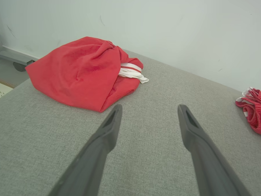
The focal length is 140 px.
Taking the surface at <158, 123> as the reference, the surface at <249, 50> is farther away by 26.6 cm.
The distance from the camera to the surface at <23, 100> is 24.1 cm.
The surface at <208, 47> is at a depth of 53.5 cm.
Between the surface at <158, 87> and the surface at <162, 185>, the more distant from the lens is the surface at <158, 87>.
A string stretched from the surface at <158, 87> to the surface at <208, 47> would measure 38.6 cm.
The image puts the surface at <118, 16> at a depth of 55.2 cm.
